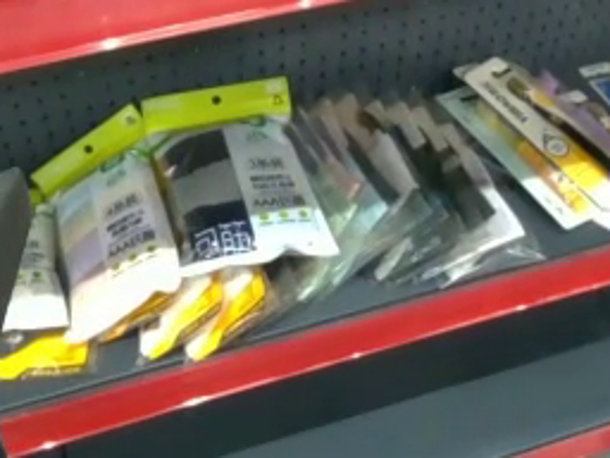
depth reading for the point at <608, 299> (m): 1.194
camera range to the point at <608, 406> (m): 1.106
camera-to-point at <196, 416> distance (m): 1.096
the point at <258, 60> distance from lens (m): 0.871
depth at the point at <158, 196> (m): 0.759
